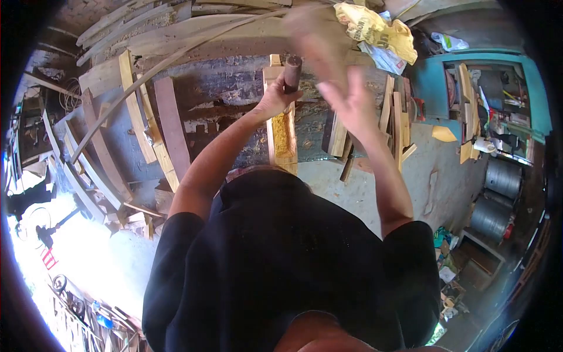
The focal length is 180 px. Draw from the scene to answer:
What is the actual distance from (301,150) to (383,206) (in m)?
0.37

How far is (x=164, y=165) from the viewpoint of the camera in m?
0.53

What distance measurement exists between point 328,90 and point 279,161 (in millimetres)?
343

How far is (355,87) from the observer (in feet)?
0.76

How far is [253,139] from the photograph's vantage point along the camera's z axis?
58.7cm

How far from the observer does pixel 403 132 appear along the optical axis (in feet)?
2.18

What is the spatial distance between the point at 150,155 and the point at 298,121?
536 mm

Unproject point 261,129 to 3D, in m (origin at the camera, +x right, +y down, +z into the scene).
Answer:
(-0.067, -0.156, 0.583)

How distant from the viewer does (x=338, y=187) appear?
1.50 meters

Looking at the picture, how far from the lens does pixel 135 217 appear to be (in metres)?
1.12

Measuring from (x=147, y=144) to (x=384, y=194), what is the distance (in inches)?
27.75

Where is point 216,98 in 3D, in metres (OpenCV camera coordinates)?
(-0.214, -0.258, 0.530)

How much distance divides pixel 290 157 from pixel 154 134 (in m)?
0.48

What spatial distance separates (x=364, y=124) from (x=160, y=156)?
1.983 ft

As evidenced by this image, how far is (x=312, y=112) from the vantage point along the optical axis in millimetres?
598

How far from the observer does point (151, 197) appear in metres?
1.18

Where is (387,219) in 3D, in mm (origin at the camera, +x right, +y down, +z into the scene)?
(221, 90, 326)

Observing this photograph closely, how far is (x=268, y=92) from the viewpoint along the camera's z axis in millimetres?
357
